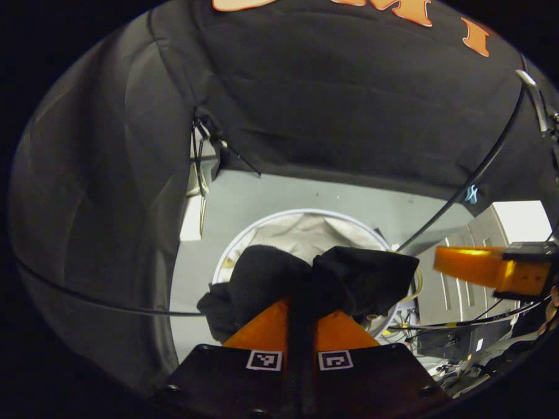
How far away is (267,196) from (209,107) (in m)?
0.62

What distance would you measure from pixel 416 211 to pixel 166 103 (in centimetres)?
141.3

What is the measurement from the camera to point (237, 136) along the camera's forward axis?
0.91 meters

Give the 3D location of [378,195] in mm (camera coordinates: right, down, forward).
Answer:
(562, -94, 1025)

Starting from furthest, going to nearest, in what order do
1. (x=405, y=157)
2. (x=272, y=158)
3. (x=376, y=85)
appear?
(x=272, y=158), (x=405, y=157), (x=376, y=85)

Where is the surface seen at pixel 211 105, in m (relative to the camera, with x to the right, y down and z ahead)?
(-0.327, -0.536, 0.750)

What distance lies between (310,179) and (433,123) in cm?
74.4

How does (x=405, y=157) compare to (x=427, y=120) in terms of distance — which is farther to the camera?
(x=405, y=157)

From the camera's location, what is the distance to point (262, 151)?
97.7 centimetres

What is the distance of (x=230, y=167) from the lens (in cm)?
114.4

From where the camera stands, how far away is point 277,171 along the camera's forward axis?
1.10m

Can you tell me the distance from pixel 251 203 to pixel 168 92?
77.8 centimetres

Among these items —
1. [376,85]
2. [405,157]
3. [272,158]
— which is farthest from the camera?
[272,158]

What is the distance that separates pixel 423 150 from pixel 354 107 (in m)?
0.40

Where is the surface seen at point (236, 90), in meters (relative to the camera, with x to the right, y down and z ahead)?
(-0.196, -0.554, 0.664)

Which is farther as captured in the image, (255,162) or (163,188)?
(255,162)

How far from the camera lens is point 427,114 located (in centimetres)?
52.2

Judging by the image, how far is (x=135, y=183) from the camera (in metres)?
0.63

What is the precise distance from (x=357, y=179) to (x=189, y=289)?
3.506ft

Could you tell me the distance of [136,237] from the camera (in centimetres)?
63.5

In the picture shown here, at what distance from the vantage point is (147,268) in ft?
2.21

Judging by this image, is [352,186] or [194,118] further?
[352,186]

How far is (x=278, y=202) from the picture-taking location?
3.504ft
